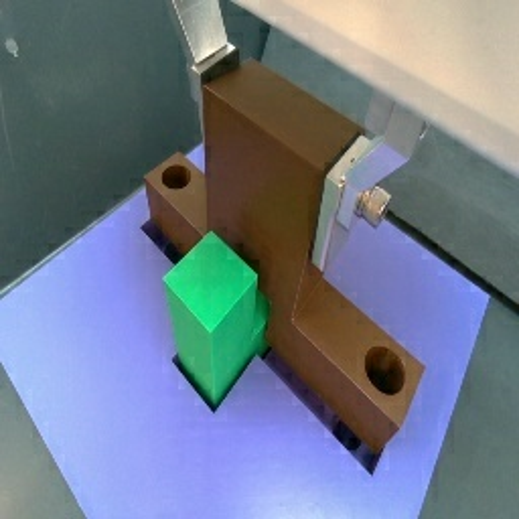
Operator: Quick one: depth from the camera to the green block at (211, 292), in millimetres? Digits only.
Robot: 136
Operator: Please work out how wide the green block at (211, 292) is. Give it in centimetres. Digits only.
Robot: 3.8
